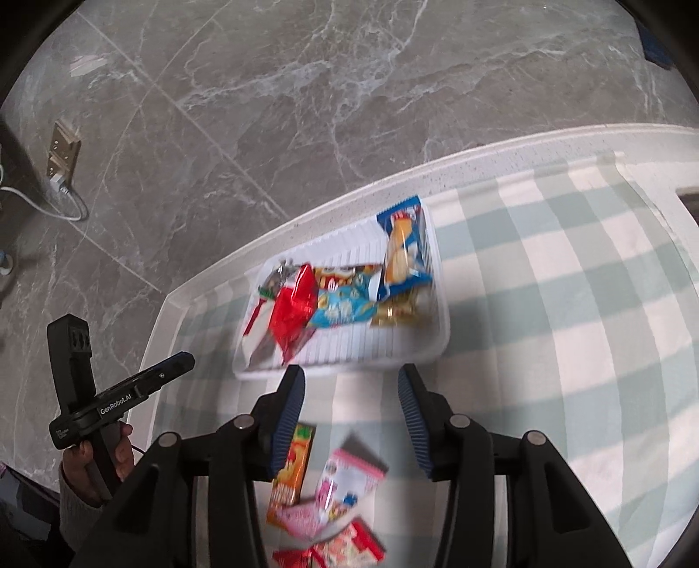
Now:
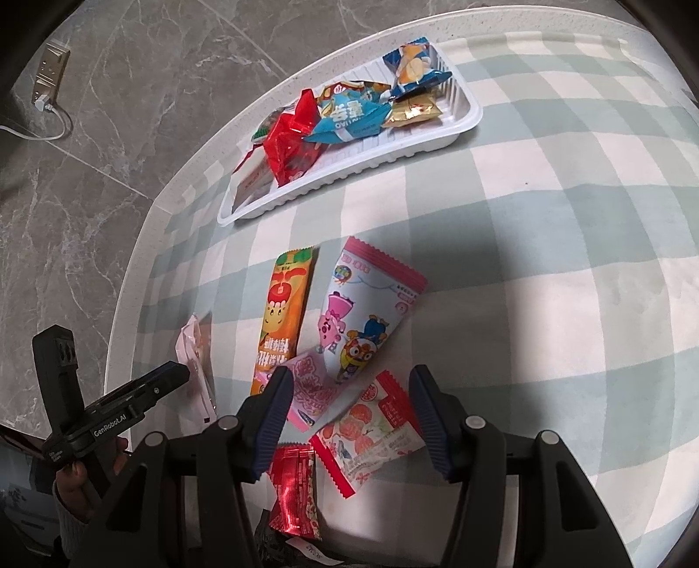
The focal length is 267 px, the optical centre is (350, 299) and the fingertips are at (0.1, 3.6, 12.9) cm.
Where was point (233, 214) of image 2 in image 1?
[245, 373]
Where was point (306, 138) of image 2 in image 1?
[305, 326]
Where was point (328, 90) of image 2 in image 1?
[323, 279]
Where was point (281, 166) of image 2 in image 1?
[285, 342]
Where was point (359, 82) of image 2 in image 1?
[351, 270]
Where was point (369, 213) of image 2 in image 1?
[353, 406]
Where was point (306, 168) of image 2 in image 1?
[306, 342]
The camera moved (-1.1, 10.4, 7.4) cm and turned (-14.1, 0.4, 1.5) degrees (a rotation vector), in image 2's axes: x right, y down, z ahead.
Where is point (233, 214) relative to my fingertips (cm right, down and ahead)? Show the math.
Match in image 1: (245, 373)
Lens distortion: too large to triangulate
Estimated depth: about 24.2 cm
Right of the camera: about -11.8 cm
Down from the camera: about -8.6 cm
From the fingertips = (right, down, depth) - fingertips = (-11.8, -8.6, 24.2) - (0.1, 3.6, 12.9) = (-11.9, -12.2, 11.3) cm
If I closed now, would that point be between the fingertips? no
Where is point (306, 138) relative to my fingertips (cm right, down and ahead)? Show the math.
Match in image 1: (305, 326)
Lens distortion: too large to triangulate
Estimated depth: about 20.4 cm
Right of the camera: about -4.0 cm
Down from the camera: about -14.3 cm
From the fingertips = (right, down, depth) - fingertips = (-4.0, -14.3, 20.4) - (0.1, 3.6, 12.9) = (-4.1, -17.9, 7.5) cm
If I closed now, would that point be between the fingertips? no
